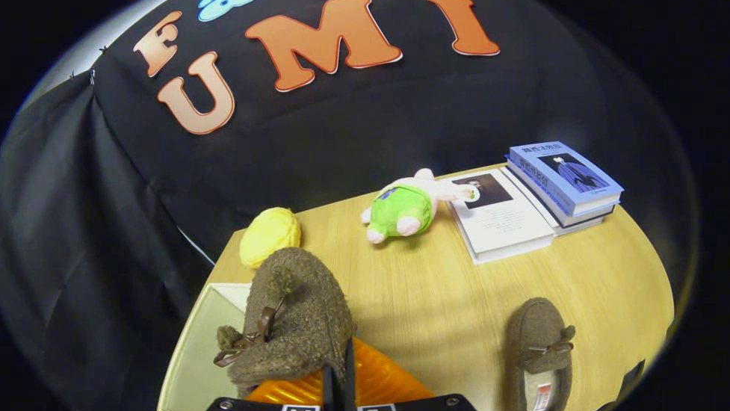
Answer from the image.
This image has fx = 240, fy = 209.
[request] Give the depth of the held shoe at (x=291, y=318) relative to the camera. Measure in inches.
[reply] Roughly 4 in
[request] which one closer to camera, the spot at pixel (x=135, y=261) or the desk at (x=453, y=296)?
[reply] The desk at (x=453, y=296)
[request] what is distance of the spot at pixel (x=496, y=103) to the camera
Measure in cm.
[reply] Roughly 58 cm
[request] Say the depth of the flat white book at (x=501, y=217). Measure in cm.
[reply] Roughly 41 cm
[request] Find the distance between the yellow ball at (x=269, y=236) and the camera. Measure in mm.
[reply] Roughly 493 mm
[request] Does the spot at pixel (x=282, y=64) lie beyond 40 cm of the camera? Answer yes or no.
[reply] Yes
